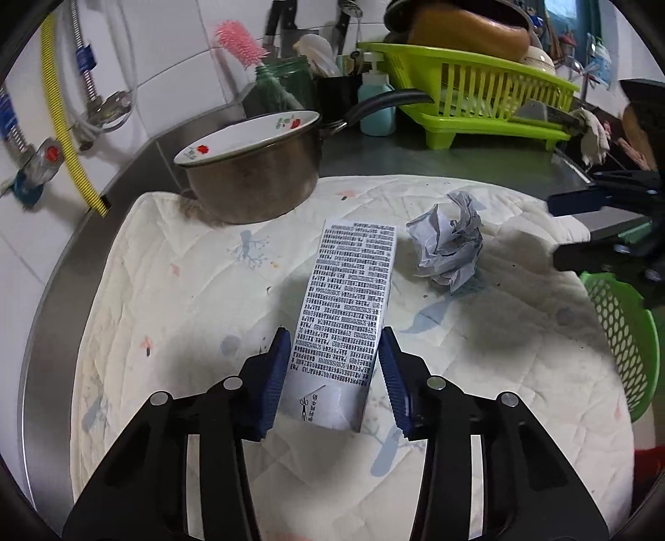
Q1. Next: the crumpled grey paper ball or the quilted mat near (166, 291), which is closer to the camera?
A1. the crumpled grey paper ball

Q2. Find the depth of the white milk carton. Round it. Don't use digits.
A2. twelve centimetres

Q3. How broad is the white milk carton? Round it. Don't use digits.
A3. four centimetres

